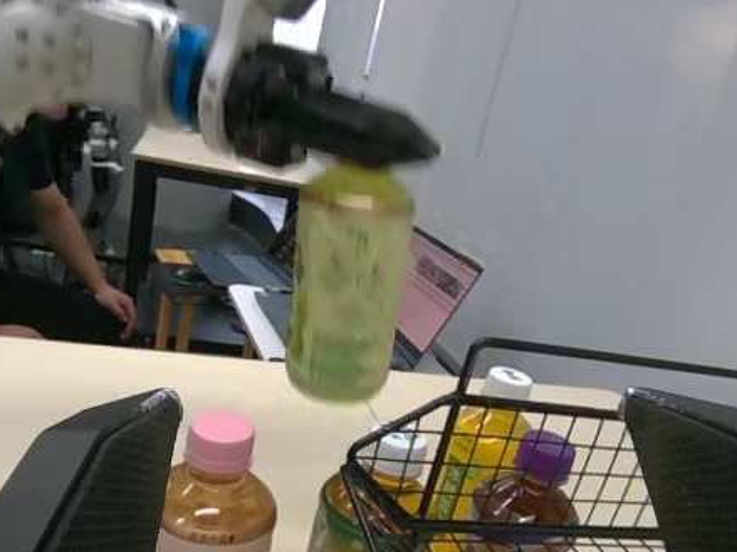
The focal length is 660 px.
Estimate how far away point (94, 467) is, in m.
0.071
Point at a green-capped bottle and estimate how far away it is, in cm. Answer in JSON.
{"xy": [355, 227], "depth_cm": 31.7}
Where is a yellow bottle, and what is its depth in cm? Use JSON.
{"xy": [489, 433], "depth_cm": 34.5}
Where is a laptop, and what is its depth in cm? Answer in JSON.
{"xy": [440, 277], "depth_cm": 119.2}
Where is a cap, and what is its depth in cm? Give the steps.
Pixel: (220, 445)
Endpoints: (187, 442), (252, 442)
Apparent size = 252 - 187 = 65 px
True size ~ 2.9 cm
Depth = focal length * true size / apparent size = 660 * 2.9 / 65 = 29.4 cm
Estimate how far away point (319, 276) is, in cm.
33.6
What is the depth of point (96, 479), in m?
0.071
